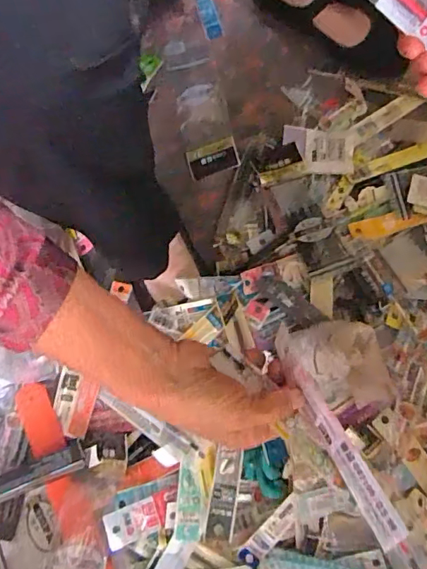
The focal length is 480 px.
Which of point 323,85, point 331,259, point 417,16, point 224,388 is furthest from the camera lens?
point 323,85

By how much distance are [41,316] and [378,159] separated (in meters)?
0.451

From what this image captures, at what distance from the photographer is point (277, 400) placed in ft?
1.121

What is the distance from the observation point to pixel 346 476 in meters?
0.321

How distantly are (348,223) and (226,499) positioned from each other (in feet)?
1.087

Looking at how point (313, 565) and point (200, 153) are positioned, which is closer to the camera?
point (313, 565)

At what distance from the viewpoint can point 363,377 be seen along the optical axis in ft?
1.605

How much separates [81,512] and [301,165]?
457 millimetres

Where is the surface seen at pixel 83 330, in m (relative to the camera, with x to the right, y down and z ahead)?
(-0.087, 0.030, 0.332)

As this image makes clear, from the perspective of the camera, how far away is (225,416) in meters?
0.331

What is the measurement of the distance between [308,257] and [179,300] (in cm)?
15.4

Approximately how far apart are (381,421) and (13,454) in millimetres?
400

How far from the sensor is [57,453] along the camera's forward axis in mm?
550

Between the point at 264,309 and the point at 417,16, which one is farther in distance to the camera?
the point at 264,309

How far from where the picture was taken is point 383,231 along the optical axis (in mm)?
556

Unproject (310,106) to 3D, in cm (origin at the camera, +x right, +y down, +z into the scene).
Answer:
(12.8, -23.7, 60.4)

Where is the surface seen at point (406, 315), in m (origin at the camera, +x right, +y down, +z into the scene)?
(0.212, 0.034, 0.514)

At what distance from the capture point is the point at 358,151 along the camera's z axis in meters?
0.588

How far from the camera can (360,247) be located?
54.8cm

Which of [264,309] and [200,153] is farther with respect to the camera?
[200,153]

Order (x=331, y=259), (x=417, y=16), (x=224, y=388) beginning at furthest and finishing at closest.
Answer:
(x=331, y=259) > (x=224, y=388) > (x=417, y=16)

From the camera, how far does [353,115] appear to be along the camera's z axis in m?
0.599

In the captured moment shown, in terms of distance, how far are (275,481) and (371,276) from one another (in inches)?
9.46
